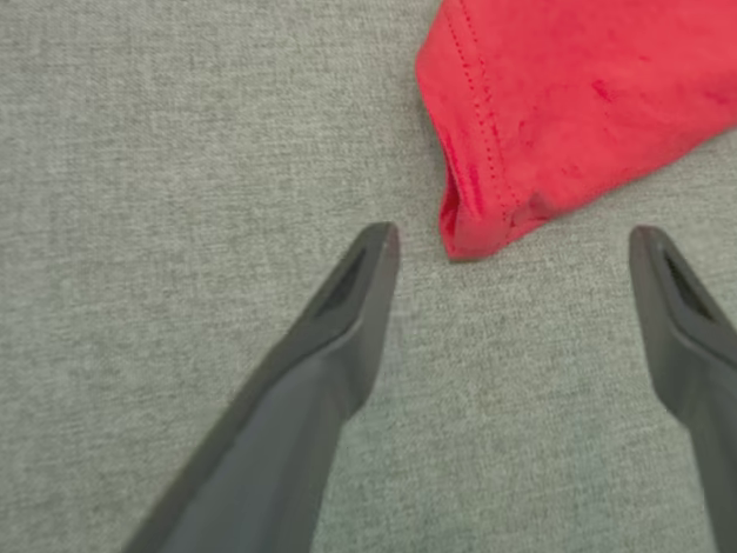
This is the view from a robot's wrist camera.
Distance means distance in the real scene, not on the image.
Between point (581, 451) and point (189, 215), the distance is 10.9 centimetres.
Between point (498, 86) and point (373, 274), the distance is 7.4 centimetres.
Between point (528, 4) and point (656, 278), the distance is 9.9 centimetres.
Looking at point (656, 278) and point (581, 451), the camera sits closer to point (656, 278).
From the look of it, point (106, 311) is 13.8 centimetres from the camera.
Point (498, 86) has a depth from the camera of 14.0 centimetres.
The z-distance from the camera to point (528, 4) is 14.6 centimetres.
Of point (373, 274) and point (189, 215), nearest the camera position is point (373, 274).
